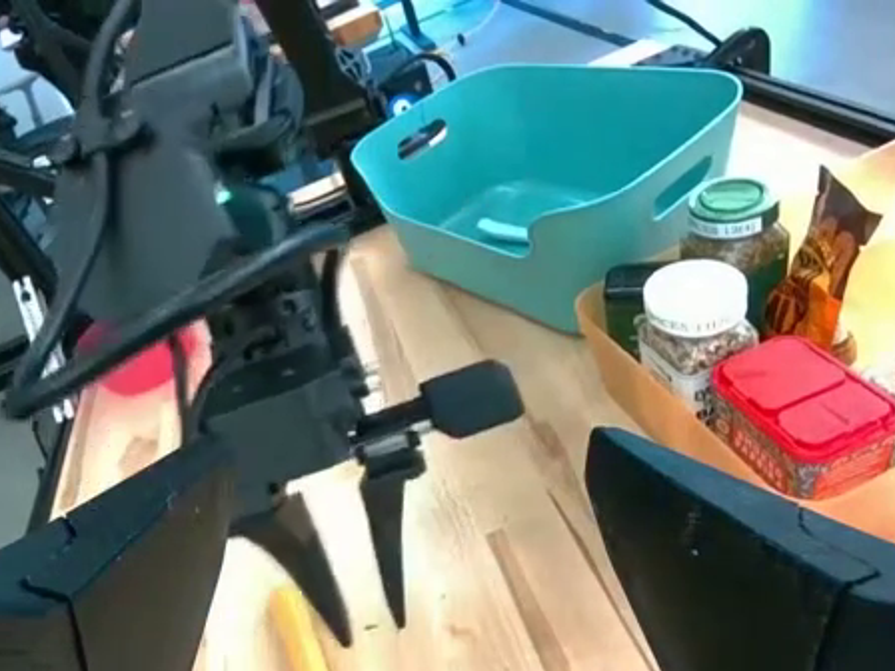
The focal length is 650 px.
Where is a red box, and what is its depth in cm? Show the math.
Pixel: (808, 420)
Opposite edges: (762, 476), (839, 364)
Size in pixels = √((839 − 762)² + (476 − 364)²) = 136 px
Real size ≈ 5.8 cm
Distance from the camera = focal length × real size / size in pixels = 650 × 5.8 / 136 = 27.7 cm
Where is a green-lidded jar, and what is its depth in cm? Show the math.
Pixel: (736, 236)
Opposite edges: (693, 194), (783, 277)
Size in pixels = √((783 − 693)² + (277 − 194)²) = 122 px
Real size ≈ 6.7 cm
Distance from the camera = focal length × real size / size in pixels = 650 × 6.7 / 122 = 35.7 cm
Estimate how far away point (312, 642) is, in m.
0.362
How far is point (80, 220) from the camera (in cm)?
21.6
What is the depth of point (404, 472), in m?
0.271
